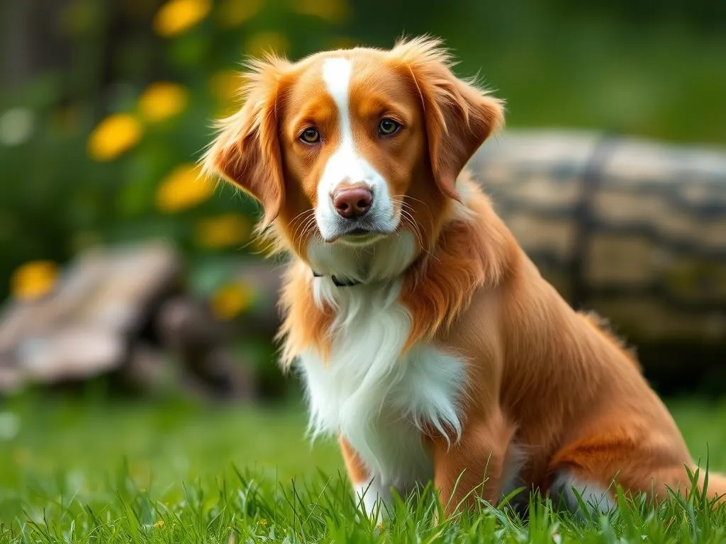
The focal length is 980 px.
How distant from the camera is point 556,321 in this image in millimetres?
3168

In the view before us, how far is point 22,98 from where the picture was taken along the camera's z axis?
9.27m

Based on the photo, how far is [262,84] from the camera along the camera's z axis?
321 centimetres

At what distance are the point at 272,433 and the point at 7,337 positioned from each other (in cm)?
254

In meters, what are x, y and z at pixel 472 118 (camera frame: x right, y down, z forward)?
(0.34, -0.48, 3.06)

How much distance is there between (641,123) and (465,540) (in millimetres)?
8463

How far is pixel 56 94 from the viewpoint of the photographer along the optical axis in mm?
9453

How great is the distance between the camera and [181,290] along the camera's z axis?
7.46 metres

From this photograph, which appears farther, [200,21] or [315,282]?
[200,21]

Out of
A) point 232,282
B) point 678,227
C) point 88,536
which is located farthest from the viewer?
point 232,282

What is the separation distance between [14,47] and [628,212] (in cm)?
699

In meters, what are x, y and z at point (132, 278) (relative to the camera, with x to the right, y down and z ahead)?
(-1.72, 0.05, 7.30)

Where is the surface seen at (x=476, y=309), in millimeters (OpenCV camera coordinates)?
(341, 114, 2961)

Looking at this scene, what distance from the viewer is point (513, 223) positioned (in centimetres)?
612

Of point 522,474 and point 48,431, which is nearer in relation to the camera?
point 522,474

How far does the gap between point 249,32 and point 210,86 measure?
0.52 meters

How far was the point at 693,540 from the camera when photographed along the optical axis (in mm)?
2512

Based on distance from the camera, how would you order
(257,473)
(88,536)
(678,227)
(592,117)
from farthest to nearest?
1. (592,117)
2. (678,227)
3. (257,473)
4. (88,536)

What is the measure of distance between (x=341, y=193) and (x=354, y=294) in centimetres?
47

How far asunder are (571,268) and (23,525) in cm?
379

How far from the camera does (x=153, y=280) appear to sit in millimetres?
7188

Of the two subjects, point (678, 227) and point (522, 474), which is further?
point (678, 227)

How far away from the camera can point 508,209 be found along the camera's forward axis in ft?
20.3
